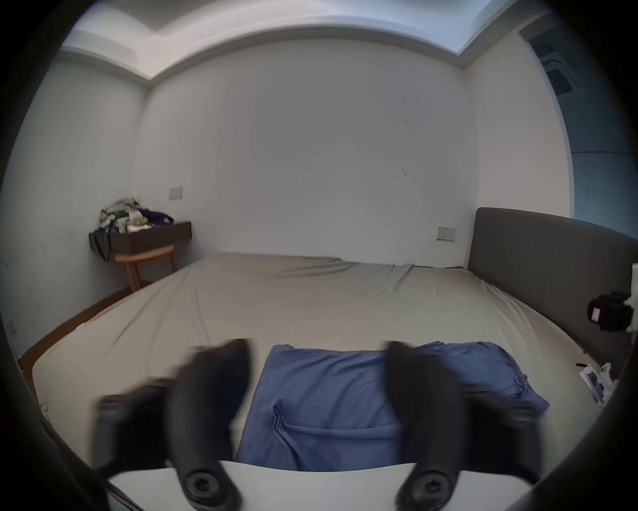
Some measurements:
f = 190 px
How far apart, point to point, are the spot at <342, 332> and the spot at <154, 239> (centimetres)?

Straight line: 126.7 centimetres.

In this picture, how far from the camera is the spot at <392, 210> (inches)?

47.0 inches from the camera.

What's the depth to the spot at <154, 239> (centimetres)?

93.0 centimetres from the camera.

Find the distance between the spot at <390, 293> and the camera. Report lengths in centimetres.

Roughly 81.8 centimetres.

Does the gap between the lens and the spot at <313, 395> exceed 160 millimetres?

yes

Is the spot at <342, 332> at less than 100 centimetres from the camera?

yes

